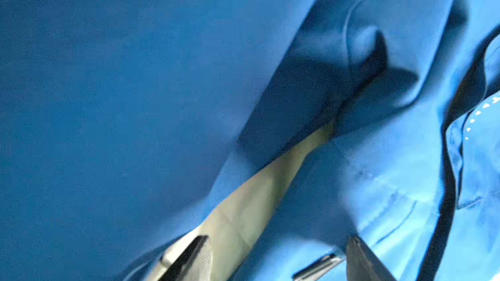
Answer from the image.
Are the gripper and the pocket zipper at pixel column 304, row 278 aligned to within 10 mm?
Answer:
No
